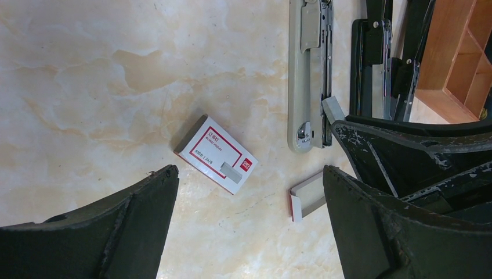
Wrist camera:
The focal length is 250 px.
I want to know how far the white staple box at [216, 154] is from the camera.
[A] 0.123 m
[B] 0.206 m
[C] 0.346 m
[B]
Is the breadth of the white staple box at [216, 154] smaller than 0.052 m?
[A] Yes
[B] No
[A]
